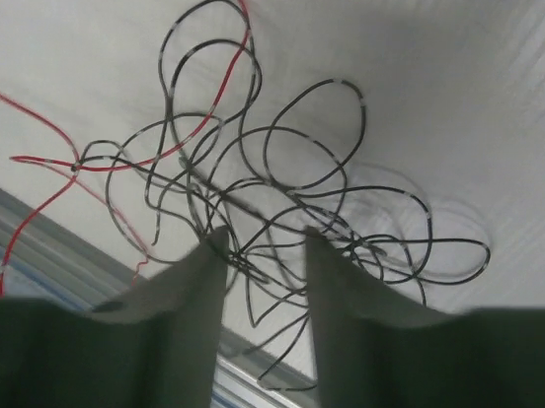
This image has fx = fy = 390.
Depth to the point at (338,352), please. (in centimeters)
about 7.8 cm
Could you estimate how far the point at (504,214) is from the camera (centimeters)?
about 15.8 cm
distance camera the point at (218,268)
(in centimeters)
about 12.0 cm
